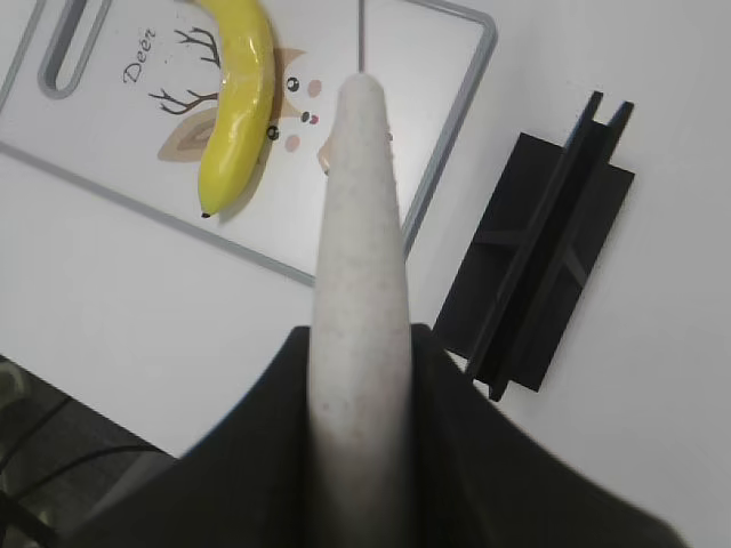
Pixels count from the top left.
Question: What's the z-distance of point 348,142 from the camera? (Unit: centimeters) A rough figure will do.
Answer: 12 cm.

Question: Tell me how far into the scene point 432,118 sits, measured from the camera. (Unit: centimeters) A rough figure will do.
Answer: 39 cm.

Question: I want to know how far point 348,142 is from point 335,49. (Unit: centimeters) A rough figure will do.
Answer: 32 cm.

